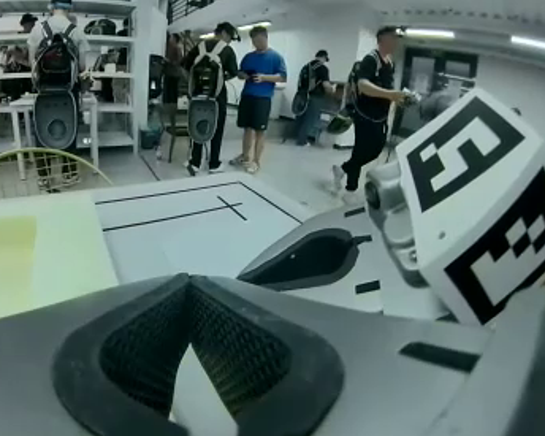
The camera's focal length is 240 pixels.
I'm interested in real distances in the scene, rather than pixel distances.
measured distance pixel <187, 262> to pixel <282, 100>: 5.5 m
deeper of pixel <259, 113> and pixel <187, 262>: pixel <259, 113>
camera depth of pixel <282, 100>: 5.1 m
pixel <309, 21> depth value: 4.0 m
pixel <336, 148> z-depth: 4.7 m
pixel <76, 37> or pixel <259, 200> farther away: pixel <76, 37>
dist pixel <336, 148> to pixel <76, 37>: 4.6 m
